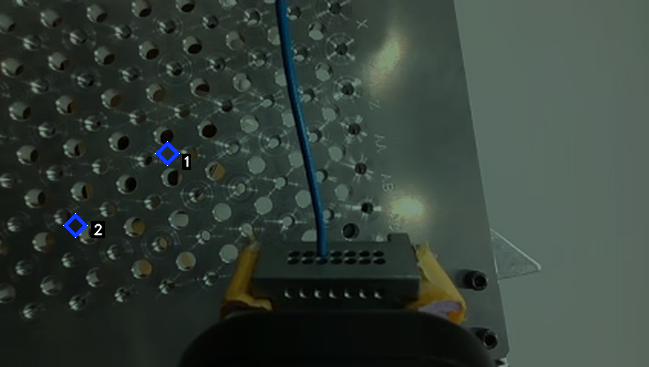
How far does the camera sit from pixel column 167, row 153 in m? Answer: Relative to the camera, pixel column 167, row 153 sits at a depth of 0.216 metres.
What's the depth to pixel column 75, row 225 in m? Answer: From the viewpoint of this photo, pixel column 75, row 225 is 0.211 metres away.
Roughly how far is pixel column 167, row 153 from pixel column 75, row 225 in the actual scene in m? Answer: The Euclidean distance from pixel column 167, row 153 to pixel column 75, row 225 measures 0.052 metres.
